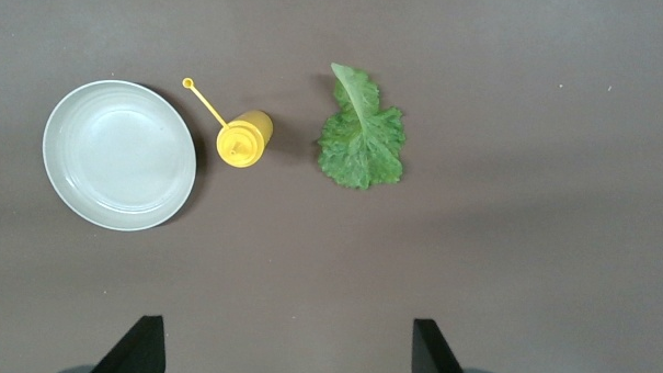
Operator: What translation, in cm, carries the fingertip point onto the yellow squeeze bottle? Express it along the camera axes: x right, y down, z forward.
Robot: (-6.4, -9.3, 25.2)
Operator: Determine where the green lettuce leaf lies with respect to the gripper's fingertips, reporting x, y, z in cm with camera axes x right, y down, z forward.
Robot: (6.4, -10.9, 37.7)
